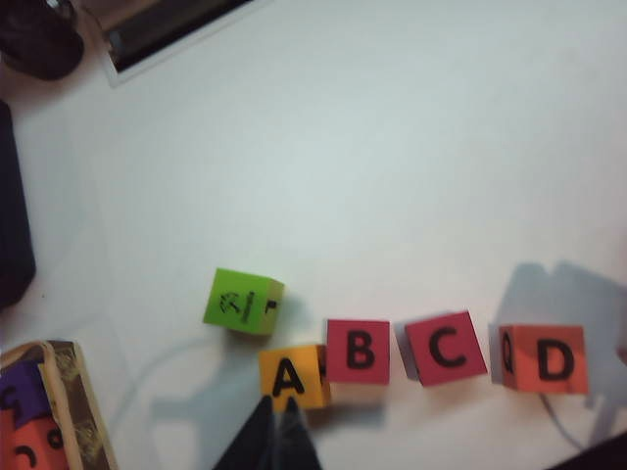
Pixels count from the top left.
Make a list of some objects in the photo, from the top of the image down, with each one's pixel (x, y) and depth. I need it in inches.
1. black object: [166, 22]; 21.1 in
2. black object: [38, 40]; 19.5 in
3. black object: [17, 258]; 18.2 in
4. green block: [249, 304]; 15.2 in
5. red letter block: [446, 348]; 13.6 in
6. red letter block: [358, 351]; 14.0 in
7. red letter block: [534, 357]; 13.3 in
8. yellow letter block: [296, 372]; 14.3 in
9. purple letter block: [22, 388]; 15.8 in
10. red letter block: [37, 445]; 15.2 in

